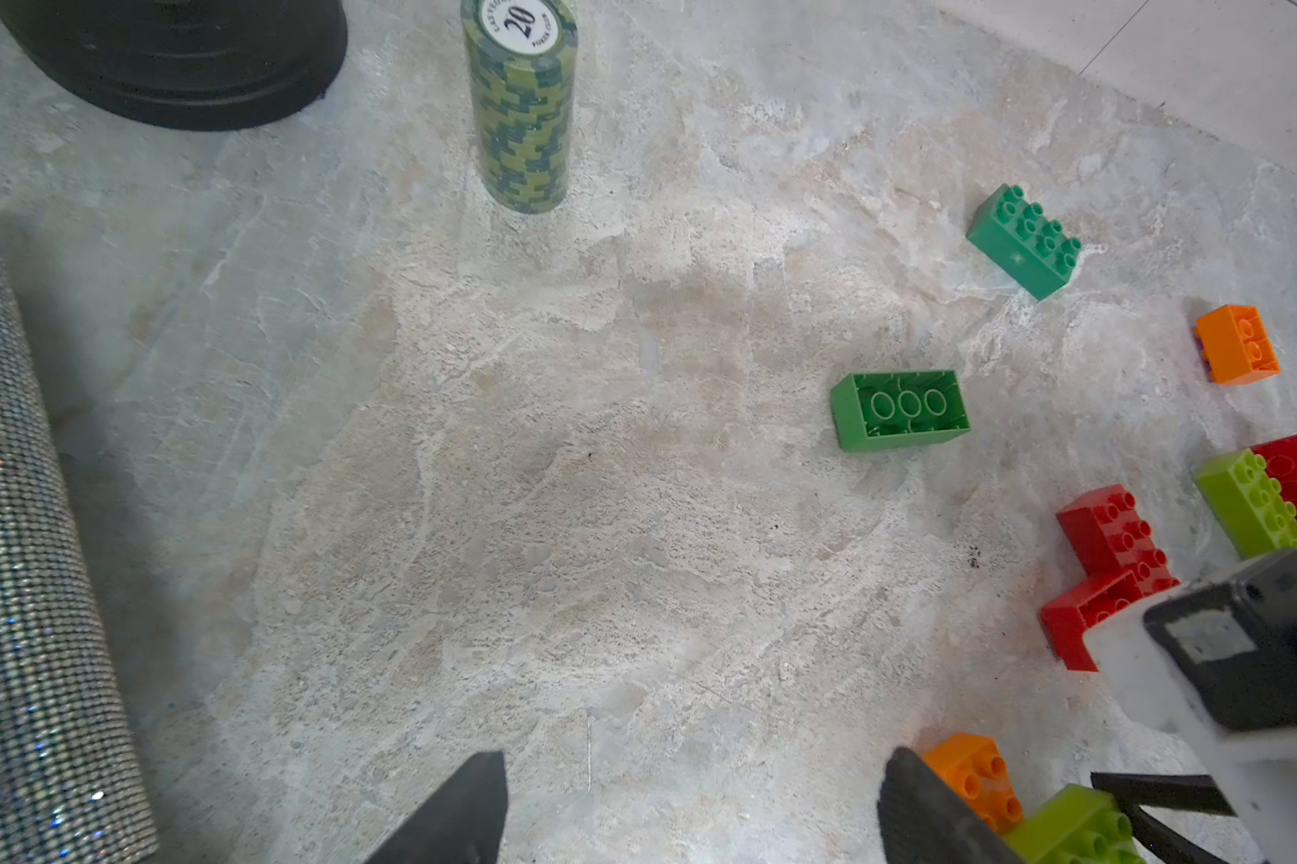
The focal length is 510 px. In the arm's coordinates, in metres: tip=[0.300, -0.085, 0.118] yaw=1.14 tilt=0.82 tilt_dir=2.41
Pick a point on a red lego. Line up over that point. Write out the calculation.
Red lego: pixel (1106, 529)
Where the gripper would land: (609, 705)
Gap right in the image ≈ 0.250 m
Gap up in the image ≈ 0.073 m
Image right, in the arm's axes = (cos(yaw), sin(yaw)) = (cos(1.14), sin(1.14)) = (0.418, 0.909)
Image up, in the arm's axes = (-sin(yaw), cos(yaw)) = (-0.909, 0.418)
Move = gap right · image right + gap up · image up = 0.250 · (0.418, 0.909) + 0.073 · (-0.909, 0.418) = (0.038, 0.258) m
Goal = tip + move = (0.300, -0.085) + (0.038, 0.258) = (0.338, 0.173) m
Length of the move = √(0.038² + 0.258²) = 0.261 m
Lined up before the move (within 0.02 m)? 0.261 ≥ 0.02, so no
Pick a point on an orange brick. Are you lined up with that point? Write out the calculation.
Orange brick: pixel (969, 764)
Where the gripper would land: (609, 705)
Gap right in the image ≈ 0.150 m
Gap up in the image ≈ -0.026 m
Image right, in the arm's axes = (cos(yaw), sin(yaw)) = (cos(1.14), sin(1.14)) = (0.418, 0.909)
Image up, in the arm's axes = (-sin(yaw), cos(yaw)) = (-0.909, 0.418)
Move = gap right · image right + gap up · image up = 0.150 · (0.418, 0.909) + (-0.026) · (-0.909, 0.418) = (0.086, 0.125) m
Goal = tip + move = (0.300, -0.085) + (0.086, 0.125) = (0.386, 0.040) m
Length of the move = √(0.086² + 0.125²) = 0.152 m
Lined up (within 0.02 m)? 0.152 ≥ 0.02, so no
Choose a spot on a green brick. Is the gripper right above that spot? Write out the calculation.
Green brick: pixel (893, 409)
Where the gripper would land: (609, 705)
Gap right in the image ≈ 0.125 m
Gap up in the image ≈ 0.119 m
Image right, in the arm's axes = (cos(yaw), sin(yaw)) = (cos(1.14), sin(1.14)) = (0.418, 0.909)
Image up, in the arm's axes = (-sin(yaw), cos(yaw)) = (-0.909, 0.418)
Move = gap right · image right + gap up · image up = 0.125 · (0.418, 0.909) + 0.119 · (-0.909, 0.418) = (-0.056, 0.163) m
Goal = tip + move = (0.300, -0.085) + (-0.056, 0.163) = (0.244, 0.078) m
Length of the move = √((-0.056)² + 0.163²) = 0.172 m
Lined up (within 0.02 m)? 0.172 ≥ 0.02, so no
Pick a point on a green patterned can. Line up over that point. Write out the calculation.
Green patterned can: pixel (519, 33)
Where the gripper would land: (609, 705)
Gap right in the image ≈ -0.052 m
Gap up in the image ≈ 0.211 m
Image right, in the arm's axes = (cos(yaw), sin(yaw)) = (cos(1.14), sin(1.14)) = (0.418, 0.909)
Image up, in the arm's axes = (-sin(yaw), cos(yaw)) = (-0.909, 0.418)
Move = gap right · image right + gap up · image up = -0.052 · (0.418, 0.909) + 0.211 · (-0.909, 0.418) = (-0.214, 0.041) m
Goal = tip + move = (0.300, -0.085) + (-0.214, 0.041) = (0.086, -0.044) m
Length of the move = √((-0.214)² + 0.041²) = 0.218 m
Lined up before the move (within 0.02 m)? 0.218 ≥ 0.02, so no
